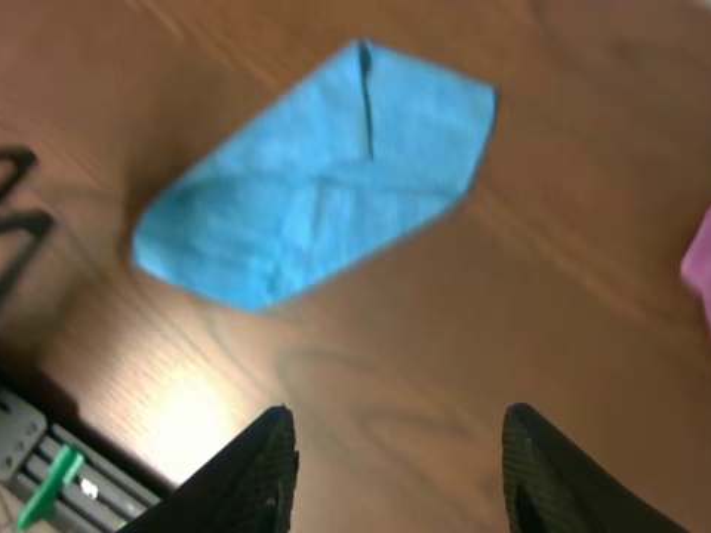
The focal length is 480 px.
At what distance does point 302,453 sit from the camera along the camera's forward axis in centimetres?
47.3

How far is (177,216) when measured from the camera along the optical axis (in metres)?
0.511

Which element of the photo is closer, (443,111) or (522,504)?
(522,504)

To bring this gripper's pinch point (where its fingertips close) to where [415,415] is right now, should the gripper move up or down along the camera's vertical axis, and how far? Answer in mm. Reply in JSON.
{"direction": "down", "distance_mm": 111}

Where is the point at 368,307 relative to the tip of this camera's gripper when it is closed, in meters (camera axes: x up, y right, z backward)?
(-0.006, 0.006, -0.388)

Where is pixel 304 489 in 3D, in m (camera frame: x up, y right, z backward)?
(-0.215, -0.048, -0.469)

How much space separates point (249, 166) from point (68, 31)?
0.849ft

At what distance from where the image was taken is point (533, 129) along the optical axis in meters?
0.489

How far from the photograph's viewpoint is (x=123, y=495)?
0.465m

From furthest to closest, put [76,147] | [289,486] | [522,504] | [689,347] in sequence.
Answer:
[76,147] > [689,347] > [289,486] > [522,504]

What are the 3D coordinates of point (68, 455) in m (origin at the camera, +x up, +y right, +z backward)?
(-0.176, -0.266, -0.467)

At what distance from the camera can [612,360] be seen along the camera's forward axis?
17.90 inches

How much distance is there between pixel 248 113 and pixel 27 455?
393 mm

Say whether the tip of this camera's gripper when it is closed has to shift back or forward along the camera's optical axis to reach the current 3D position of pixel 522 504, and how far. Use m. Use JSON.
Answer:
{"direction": "back", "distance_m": 0.019}

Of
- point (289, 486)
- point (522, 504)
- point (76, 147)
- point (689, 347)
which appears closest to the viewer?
point (522, 504)

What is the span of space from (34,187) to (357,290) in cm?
36.0

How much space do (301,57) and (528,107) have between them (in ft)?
0.815

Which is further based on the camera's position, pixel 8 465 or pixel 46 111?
pixel 46 111

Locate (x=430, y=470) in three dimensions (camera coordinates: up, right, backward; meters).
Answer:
(-0.196, 0.073, -0.459)

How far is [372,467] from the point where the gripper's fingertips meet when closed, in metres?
0.403

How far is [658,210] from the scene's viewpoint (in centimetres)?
46.8

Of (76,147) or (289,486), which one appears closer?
(289,486)

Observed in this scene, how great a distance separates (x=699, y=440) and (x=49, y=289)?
2.188ft

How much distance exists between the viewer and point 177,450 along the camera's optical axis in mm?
485

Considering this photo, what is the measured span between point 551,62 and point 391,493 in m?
0.472

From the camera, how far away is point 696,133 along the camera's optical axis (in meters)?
0.473

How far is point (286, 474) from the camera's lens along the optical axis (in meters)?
0.095
